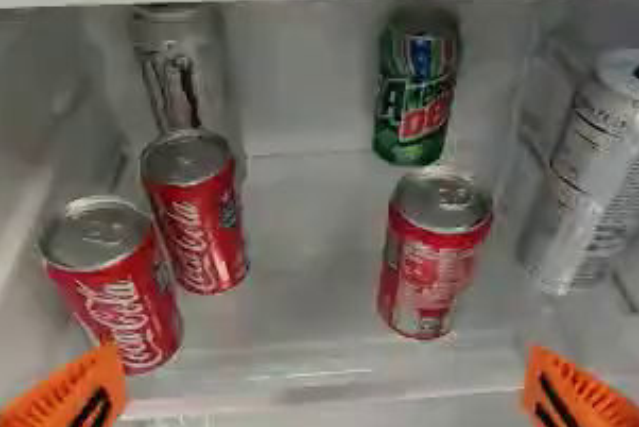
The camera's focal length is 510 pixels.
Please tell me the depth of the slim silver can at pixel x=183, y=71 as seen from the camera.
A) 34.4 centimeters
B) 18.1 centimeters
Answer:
A)
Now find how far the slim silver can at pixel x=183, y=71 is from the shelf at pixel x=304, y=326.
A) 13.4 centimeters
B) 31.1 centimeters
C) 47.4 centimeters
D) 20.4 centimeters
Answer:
B)
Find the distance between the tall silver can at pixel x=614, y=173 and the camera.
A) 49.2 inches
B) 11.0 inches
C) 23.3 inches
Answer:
B)
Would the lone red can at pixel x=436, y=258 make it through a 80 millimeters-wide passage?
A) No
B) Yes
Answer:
B)
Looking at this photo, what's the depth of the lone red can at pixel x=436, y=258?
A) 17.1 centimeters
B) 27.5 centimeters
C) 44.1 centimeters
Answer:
B)
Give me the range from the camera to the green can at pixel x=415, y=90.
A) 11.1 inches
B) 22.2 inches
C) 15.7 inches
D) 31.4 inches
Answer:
C)
